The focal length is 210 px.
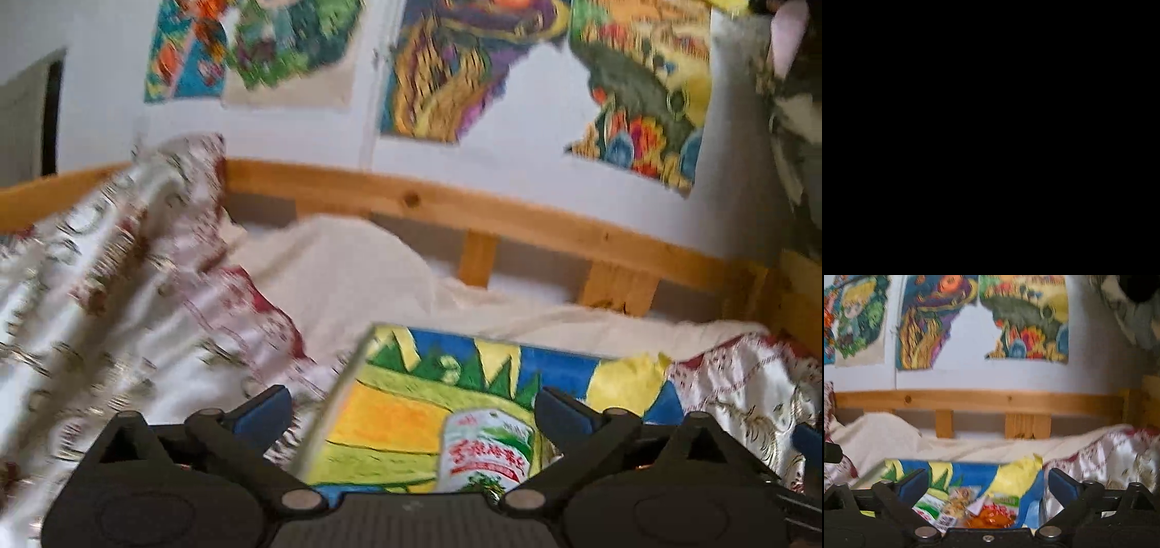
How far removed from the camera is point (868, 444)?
1.594ft

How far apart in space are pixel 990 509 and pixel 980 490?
108mm

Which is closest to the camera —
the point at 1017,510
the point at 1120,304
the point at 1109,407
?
the point at 1017,510

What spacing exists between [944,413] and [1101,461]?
0.404m

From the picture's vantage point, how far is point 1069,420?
0.531 meters

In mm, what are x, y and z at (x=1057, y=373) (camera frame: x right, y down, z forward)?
(184, -108, 576)

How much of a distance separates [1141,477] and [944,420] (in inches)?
18.93

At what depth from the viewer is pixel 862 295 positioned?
607mm

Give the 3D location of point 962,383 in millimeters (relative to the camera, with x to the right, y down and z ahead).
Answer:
(-85, -82, 612)

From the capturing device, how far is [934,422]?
1.885 ft

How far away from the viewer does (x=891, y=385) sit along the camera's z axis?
64.0 cm

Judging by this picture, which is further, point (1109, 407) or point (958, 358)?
point (958, 358)

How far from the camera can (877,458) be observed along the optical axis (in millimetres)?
471

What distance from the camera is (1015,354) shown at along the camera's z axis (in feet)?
1.917

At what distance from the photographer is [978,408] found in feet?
1.796

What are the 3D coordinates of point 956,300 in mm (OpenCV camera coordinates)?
(-107, -340, 579)

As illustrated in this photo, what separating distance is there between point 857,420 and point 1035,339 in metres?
0.553

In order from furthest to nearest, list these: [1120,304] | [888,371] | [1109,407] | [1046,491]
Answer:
[888,371] > [1109,407] > [1120,304] > [1046,491]

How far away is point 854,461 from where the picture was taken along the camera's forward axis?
0.442 meters

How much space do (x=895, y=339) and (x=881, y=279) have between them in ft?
0.882

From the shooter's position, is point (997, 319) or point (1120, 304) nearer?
point (1120, 304)

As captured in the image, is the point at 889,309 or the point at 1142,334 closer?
the point at 1142,334

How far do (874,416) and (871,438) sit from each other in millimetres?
72
